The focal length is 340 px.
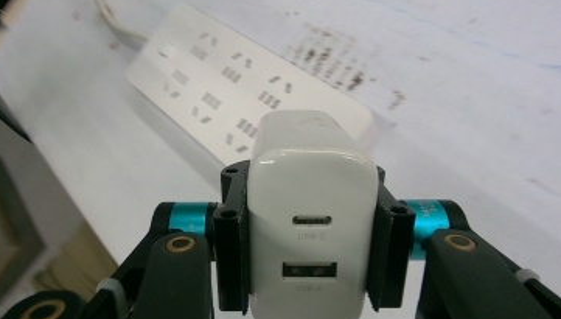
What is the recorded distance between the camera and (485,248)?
7.1 cm

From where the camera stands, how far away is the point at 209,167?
0.909 ft

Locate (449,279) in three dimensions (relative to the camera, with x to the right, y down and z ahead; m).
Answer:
(0.031, 0.022, 0.063)

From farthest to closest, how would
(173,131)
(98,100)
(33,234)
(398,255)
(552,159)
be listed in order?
(33,234) → (98,100) → (173,131) → (552,159) → (398,255)

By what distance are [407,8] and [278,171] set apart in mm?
231

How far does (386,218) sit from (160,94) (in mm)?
245

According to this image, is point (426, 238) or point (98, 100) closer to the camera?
point (426, 238)

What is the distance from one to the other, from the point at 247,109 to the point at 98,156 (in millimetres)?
180

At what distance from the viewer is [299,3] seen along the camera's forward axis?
29.1 cm

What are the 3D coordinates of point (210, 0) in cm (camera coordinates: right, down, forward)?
(-6.9, -15.5, 32.9)

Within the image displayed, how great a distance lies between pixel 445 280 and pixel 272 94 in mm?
194

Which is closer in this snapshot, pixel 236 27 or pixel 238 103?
pixel 238 103

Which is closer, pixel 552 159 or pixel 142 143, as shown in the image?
pixel 552 159

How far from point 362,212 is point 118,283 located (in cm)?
5.6

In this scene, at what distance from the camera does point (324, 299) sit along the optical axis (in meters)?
0.088

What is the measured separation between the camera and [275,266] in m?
0.085

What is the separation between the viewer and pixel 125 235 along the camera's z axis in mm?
289

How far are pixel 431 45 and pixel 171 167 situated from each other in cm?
22.2

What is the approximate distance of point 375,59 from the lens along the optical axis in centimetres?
25.3

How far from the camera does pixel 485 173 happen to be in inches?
8.14

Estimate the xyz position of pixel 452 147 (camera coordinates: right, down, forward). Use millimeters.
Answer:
(108, -8, 217)

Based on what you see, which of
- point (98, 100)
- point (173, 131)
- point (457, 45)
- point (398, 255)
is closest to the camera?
point (398, 255)

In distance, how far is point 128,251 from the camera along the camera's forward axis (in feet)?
0.926
